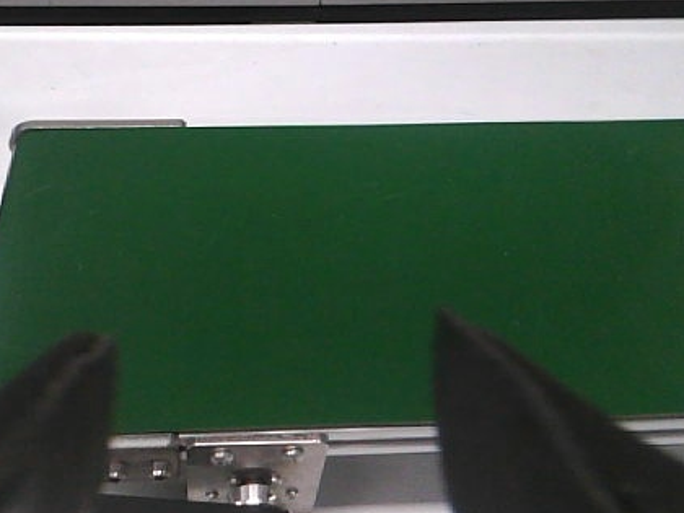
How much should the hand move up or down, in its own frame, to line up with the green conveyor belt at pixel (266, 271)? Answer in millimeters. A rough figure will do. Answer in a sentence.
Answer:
Shift 68 mm down.
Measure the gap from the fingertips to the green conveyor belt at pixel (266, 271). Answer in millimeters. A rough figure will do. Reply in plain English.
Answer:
Distance from the fingertips to the green conveyor belt: 204 mm.
